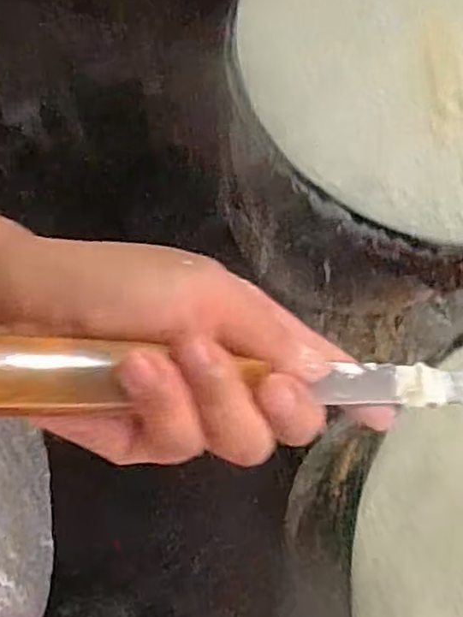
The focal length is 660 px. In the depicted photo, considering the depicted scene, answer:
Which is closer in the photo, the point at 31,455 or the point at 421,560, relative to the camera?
the point at 421,560

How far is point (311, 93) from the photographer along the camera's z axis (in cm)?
55.1

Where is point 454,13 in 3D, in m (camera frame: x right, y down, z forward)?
(0.198, -0.261, 0.550)

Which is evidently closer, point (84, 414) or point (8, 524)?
point (84, 414)

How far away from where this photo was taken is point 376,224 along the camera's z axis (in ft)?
1.756

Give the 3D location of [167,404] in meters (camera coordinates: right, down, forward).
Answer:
(-0.021, 0.030, 0.223)

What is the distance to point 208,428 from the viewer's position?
0.234 metres

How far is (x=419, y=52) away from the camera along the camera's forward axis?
0.547 m

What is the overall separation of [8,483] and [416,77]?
1.971ft

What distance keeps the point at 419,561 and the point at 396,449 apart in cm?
7.3

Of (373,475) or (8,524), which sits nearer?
(373,475)

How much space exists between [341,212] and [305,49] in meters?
0.152

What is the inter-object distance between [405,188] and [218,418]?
362 millimetres

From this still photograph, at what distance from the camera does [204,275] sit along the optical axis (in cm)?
23.9

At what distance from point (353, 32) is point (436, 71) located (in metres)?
0.081

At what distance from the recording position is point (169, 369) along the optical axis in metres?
0.224

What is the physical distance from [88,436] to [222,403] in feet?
0.164

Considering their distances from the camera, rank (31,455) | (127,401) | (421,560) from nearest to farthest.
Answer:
(127,401) < (421,560) < (31,455)

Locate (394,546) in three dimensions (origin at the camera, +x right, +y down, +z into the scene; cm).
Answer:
(11.3, 16.1, 48.4)

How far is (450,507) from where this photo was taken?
478 mm

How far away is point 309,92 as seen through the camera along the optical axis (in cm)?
55.1

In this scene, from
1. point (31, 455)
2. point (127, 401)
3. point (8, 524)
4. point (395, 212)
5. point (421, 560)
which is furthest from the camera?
point (31, 455)

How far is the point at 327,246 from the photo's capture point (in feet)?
2.239
